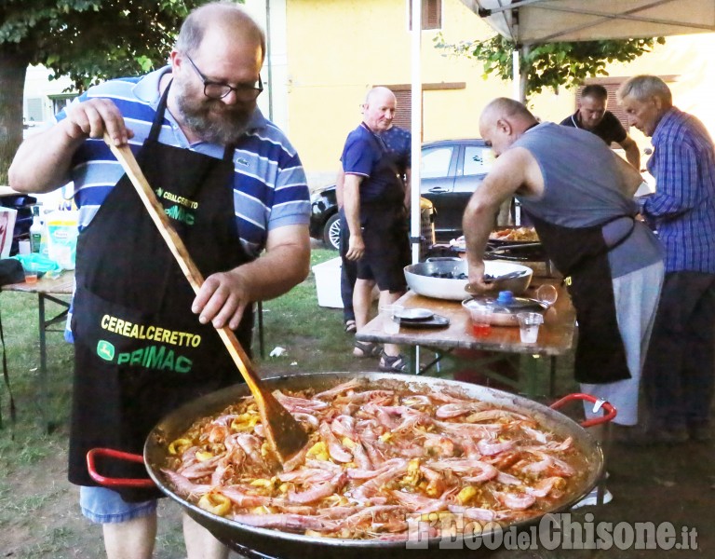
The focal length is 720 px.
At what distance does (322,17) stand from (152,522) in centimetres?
1523

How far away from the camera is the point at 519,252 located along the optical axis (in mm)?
4137

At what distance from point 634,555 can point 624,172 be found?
170 centimetres

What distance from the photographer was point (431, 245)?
5.25m

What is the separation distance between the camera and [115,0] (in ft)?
35.9

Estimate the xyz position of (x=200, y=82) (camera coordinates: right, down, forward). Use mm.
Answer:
(-413, -518, 1901)

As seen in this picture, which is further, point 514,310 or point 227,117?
point 514,310

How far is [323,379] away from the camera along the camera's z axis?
2182mm

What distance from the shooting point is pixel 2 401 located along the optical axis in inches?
189

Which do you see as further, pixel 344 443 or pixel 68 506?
pixel 68 506

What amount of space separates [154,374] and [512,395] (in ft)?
3.27

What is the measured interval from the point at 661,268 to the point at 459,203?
7169 millimetres

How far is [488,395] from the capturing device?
6.61 ft

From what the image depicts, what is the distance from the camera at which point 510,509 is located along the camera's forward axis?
1.49 meters

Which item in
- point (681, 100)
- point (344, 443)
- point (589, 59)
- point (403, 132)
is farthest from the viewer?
point (681, 100)

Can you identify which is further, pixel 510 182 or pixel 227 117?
pixel 510 182

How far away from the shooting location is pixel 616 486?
366 centimetres

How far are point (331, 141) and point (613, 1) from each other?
35.7ft

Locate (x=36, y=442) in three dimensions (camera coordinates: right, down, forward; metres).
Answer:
(-1.87, 0.95, 4.22)

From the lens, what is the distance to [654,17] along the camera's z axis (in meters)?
6.05

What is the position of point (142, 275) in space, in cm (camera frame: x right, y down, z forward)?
(-59, -1, 198)

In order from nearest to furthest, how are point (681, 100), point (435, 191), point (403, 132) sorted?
point (403, 132) < point (435, 191) < point (681, 100)

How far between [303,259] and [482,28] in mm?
14280
